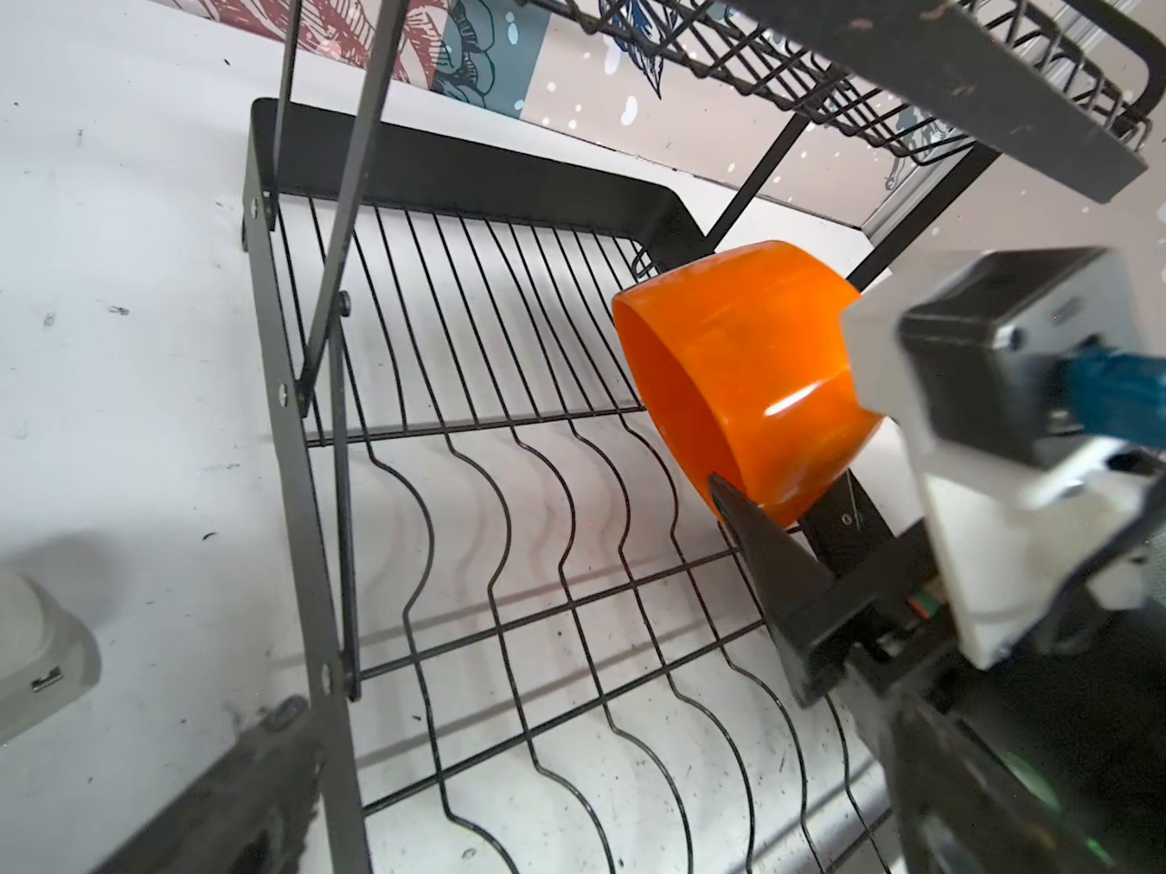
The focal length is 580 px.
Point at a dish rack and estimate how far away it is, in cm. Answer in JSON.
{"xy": [574, 750], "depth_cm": 23.9}
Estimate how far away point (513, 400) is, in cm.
32.6
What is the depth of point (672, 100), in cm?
62.0
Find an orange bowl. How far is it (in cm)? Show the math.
Location: (730, 332)
Edge pixels: (715, 254), (811, 504)
Size in pixels = sqrt((811 - 715)^2 + (504 - 254)^2) = 268 px
Real size ≈ 9.8 cm
Depth = focal length * real size / size in pixels = 580 * 9.8 / 268 = 21.2 cm
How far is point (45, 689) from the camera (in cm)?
17.3
